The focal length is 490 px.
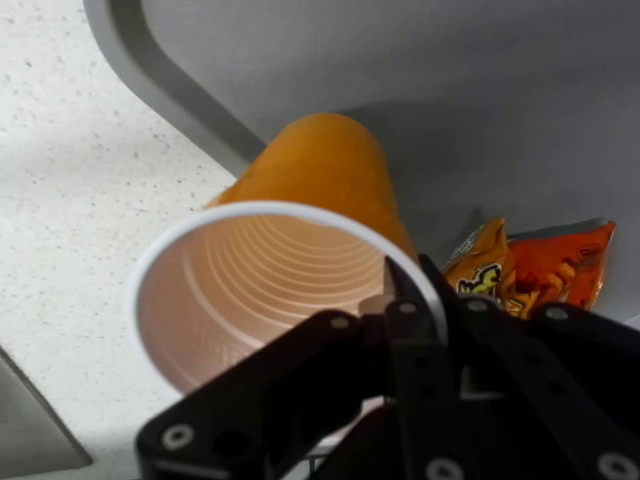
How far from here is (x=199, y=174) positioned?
0.278 m

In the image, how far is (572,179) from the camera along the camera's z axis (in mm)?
280

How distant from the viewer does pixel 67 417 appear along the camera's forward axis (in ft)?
1.336

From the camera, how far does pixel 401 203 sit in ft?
0.944

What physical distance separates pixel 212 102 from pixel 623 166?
0.758 ft

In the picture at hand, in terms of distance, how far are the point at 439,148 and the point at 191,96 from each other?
5.26 inches

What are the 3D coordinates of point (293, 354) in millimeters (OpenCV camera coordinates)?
(-6, 25, 108)

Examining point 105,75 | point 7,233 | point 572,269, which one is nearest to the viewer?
point 105,75

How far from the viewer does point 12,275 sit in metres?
0.318

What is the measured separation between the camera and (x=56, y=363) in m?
0.368

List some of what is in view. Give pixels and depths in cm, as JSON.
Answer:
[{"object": "tray", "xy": [559, 133], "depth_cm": 26.3}]

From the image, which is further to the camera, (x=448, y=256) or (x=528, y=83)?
(x=448, y=256)

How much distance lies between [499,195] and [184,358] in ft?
0.673

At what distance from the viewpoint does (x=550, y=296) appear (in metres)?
0.259

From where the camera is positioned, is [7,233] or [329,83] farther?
[7,233]

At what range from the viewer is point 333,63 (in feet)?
0.786

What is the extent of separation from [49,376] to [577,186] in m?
0.394

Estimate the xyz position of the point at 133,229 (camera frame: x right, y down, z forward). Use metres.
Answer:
(-0.114, -0.006, 0.299)
